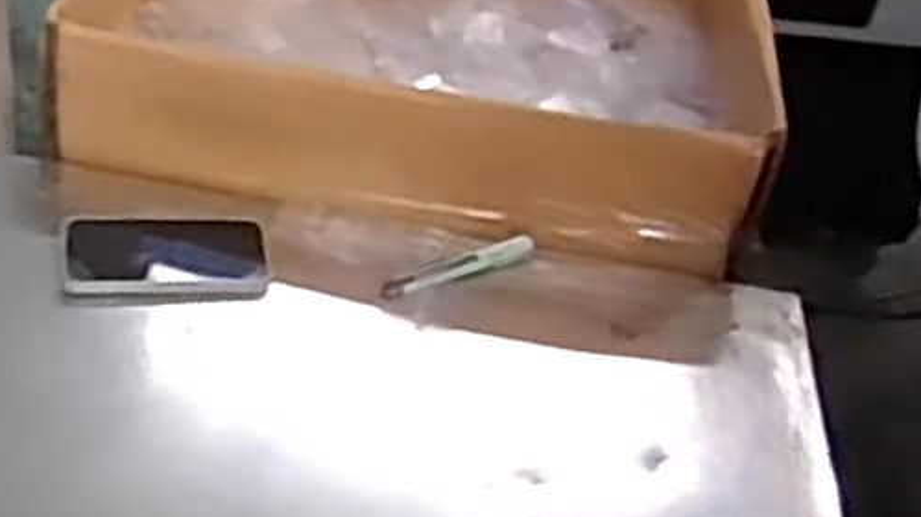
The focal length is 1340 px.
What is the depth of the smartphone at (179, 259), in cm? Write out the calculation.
Edges: (63, 258), (268, 260)
True size across the line of sight ≈ 14.7 cm
Apparent size = √((268 − 63)² + (260 − 258)²) = 205 px
Distance = focal length × true size ÷ apparent size = 1340 × 14.7 ÷ 205 = 96.1 cm
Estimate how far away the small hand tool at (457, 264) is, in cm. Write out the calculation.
Edges: (381, 290), (534, 246)
True size across the line of sight ≈ 11.8 cm
Apparent size = √((534 − 381)² + (290 − 246)²) = 159 px
Distance = focal length × true size ÷ apparent size = 1340 × 11.8 ÷ 159 = 99.4 cm
